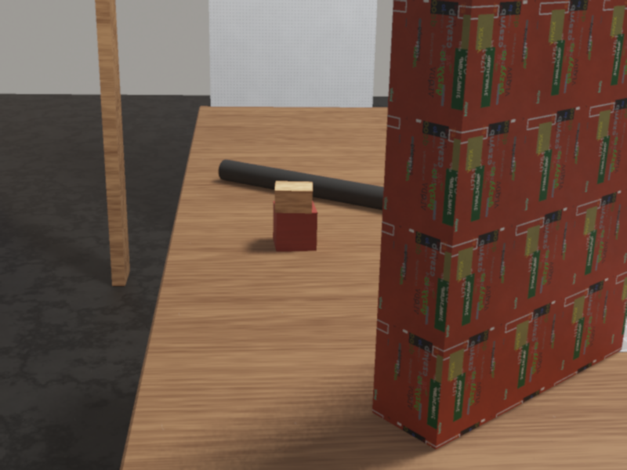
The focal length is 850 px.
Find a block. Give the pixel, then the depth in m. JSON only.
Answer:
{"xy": [293, 197], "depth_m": 0.772}

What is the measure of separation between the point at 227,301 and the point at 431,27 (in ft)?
1.061

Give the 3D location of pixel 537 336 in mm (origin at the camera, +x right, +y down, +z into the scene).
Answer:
(139, 63, 529)

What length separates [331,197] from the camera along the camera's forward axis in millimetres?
930

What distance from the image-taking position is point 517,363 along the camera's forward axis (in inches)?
20.54

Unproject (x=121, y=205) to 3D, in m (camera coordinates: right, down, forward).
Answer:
(-0.514, -0.079, 2.279)

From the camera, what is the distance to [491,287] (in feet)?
1.577

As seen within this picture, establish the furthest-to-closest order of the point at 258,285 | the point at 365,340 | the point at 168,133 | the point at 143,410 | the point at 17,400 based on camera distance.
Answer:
the point at 168,133 → the point at 17,400 → the point at 258,285 → the point at 365,340 → the point at 143,410

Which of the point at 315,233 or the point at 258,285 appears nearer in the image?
the point at 258,285

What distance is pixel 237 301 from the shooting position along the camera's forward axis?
2.235 ft

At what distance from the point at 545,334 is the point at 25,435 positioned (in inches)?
53.53

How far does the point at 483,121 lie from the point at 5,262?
2294 millimetres

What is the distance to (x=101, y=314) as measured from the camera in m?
2.178

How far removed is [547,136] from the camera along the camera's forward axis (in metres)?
0.477

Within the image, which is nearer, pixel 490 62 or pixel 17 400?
pixel 490 62

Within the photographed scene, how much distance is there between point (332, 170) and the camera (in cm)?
106.7

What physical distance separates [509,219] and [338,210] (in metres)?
0.446

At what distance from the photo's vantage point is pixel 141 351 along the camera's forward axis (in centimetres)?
199.2
